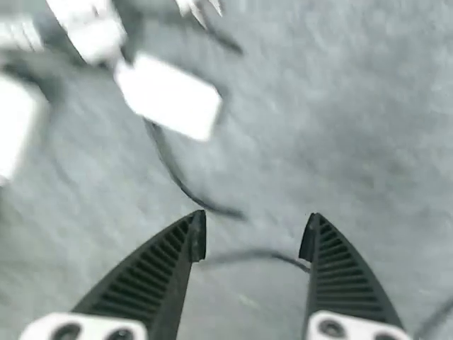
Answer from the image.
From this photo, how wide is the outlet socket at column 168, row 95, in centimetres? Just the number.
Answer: 3.6
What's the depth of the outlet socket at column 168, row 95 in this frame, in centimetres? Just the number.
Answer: 18.9
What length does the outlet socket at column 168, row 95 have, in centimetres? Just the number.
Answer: 6.8
